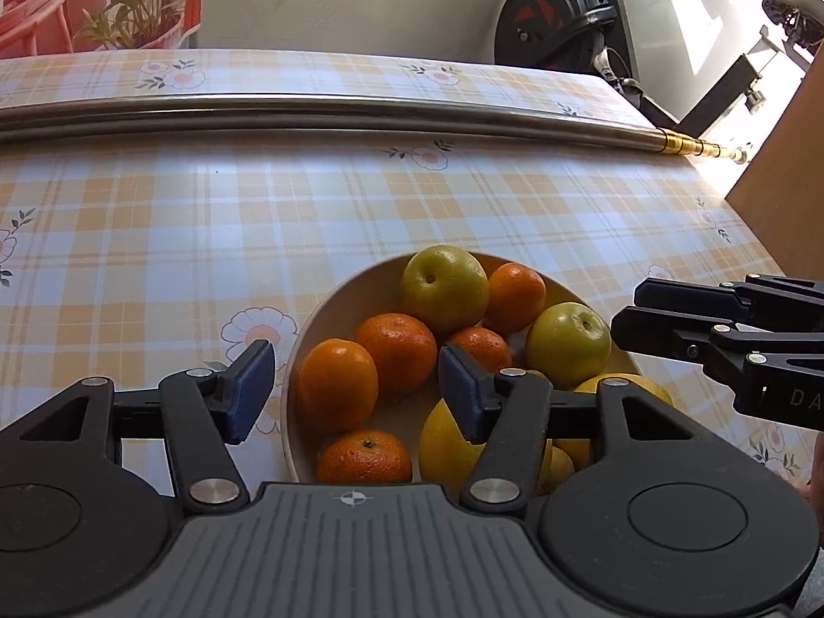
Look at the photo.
Prompt: Could you work out the distance between the bowl at <325, 311> and the orange at <338, 384> in inches? Round it. Write numbers in words.
Response: two inches

Prompt: What's the depth of the bowl at <325, 311> in this frame in inches? Round it. Write numbers in words.
Response: nine inches

